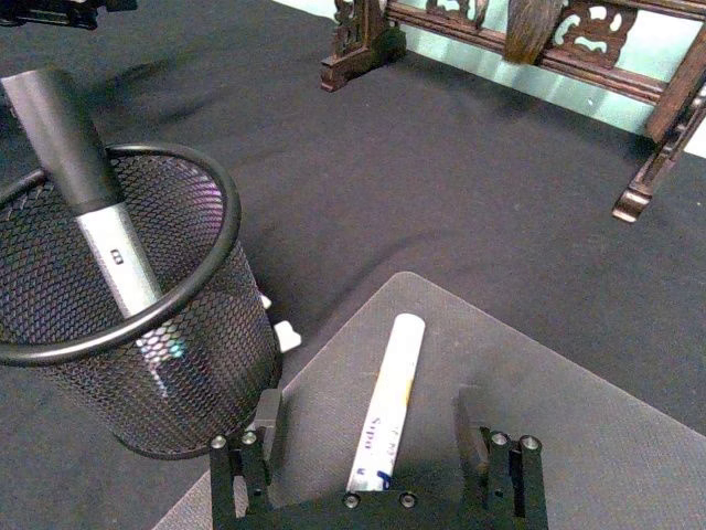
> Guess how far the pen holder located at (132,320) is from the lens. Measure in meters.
0.108
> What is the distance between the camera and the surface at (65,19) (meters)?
0.243
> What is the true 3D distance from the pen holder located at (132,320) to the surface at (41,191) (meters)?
0.078
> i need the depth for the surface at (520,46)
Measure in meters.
0.268
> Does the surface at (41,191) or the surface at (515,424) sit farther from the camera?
surface at (515,424)
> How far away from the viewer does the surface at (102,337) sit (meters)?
0.106
